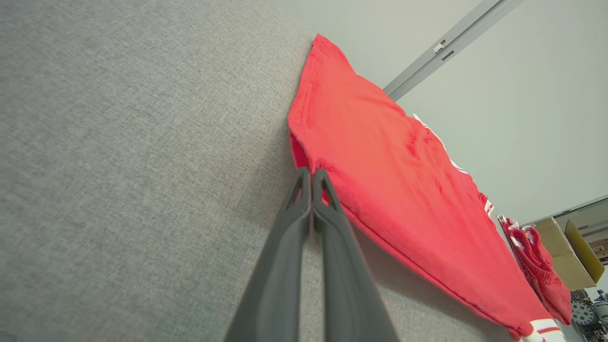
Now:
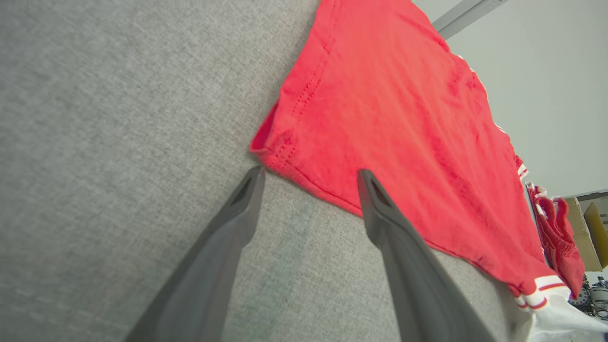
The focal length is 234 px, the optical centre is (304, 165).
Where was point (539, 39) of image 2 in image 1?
[480, 88]
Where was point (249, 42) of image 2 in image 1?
[238, 159]
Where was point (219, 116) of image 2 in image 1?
[219, 228]
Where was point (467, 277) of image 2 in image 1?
[454, 327]
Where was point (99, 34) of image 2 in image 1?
[122, 182]
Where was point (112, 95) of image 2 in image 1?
[135, 230]
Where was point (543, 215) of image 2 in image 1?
[519, 247]
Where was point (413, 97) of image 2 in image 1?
[376, 170]
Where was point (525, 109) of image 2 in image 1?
[483, 145]
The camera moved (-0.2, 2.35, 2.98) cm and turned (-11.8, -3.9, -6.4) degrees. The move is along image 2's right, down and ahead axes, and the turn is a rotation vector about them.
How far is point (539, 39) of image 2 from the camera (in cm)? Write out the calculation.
Same point in image 1: (480, 88)
Lens distortion: too large to triangulate
Estimated depth ≈ 55.3 cm
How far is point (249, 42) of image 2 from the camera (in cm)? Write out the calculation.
Same point in image 1: (238, 159)
Lens distortion: small
With the camera's turn undone = (238, 159) rotated by (11.8, 3.9, 6.4) degrees = (257, 104)
Parallax in y = 104 − 42 = 62 px
Pixels from centre = 104 − 165 = -61 px
Depth = (focal length × move down − pixels from centre × move ahead) ÷ parallax = (234 × 2.35 − (-61) × 2.98) ÷ 62 = (549.9 − (-181.78)) ÷ 62 = 731.68 ÷ 62 = 11.8 cm
